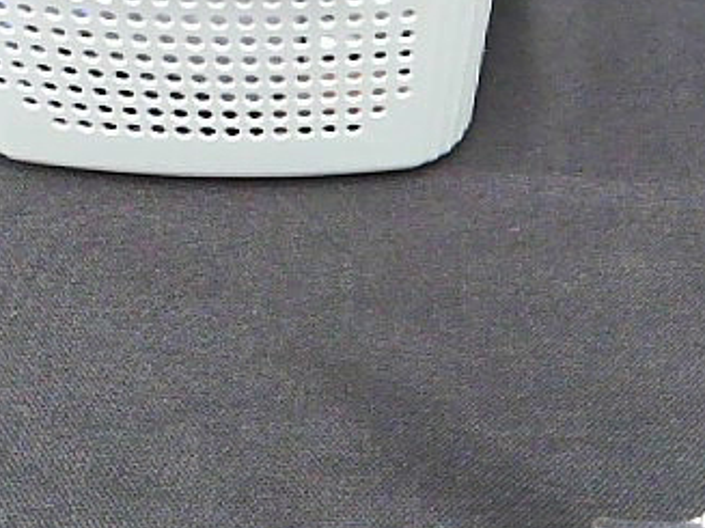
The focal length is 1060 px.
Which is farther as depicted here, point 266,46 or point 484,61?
point 484,61

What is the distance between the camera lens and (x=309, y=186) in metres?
0.472

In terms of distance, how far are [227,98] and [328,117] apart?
42 mm

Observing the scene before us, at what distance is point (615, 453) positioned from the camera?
1.288 feet

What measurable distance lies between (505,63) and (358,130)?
0.113 meters

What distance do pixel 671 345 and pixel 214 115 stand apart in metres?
0.206

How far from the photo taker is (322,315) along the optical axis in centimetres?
43.0

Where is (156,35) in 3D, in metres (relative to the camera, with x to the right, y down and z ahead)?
(-0.073, -0.086, 0.399)

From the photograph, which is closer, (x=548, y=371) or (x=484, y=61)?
(x=548, y=371)

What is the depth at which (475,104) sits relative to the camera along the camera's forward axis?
503mm

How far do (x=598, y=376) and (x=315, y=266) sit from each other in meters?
0.123

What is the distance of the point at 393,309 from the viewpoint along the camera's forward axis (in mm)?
432

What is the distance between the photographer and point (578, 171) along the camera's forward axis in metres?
0.478

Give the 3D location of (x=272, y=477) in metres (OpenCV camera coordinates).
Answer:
(-0.029, 0.077, 0.388)

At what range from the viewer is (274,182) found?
47.3 cm

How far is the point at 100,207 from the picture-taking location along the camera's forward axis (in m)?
0.464

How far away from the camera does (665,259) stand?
0.448m

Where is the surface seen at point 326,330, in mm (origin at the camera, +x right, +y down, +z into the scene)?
(-10, 27, 425)

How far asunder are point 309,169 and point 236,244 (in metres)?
0.046

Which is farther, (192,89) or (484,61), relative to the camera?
(484,61)

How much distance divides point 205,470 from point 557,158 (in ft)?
0.699
